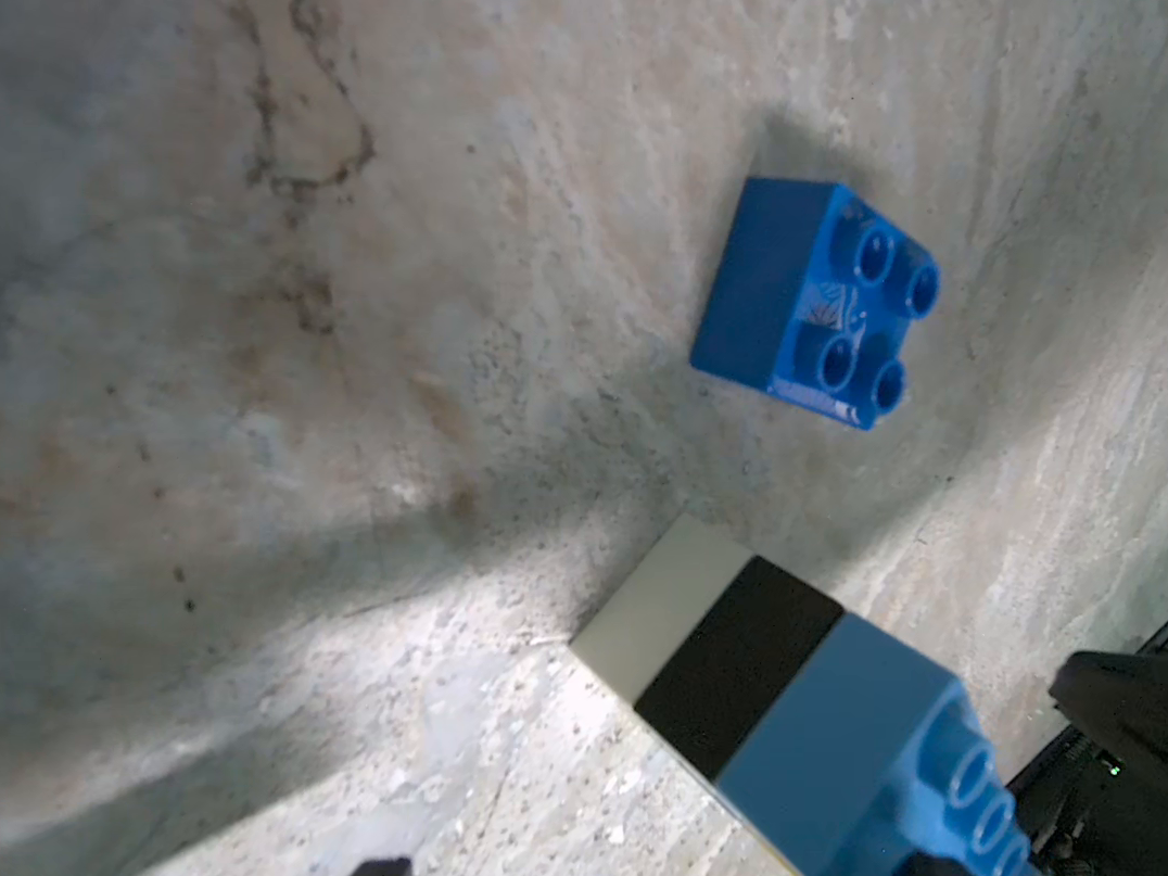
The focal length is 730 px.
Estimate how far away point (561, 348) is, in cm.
11.0
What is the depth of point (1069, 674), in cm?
17.6
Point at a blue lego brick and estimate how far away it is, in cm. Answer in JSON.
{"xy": [828, 282], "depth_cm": 11.6}
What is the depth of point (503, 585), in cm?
11.7
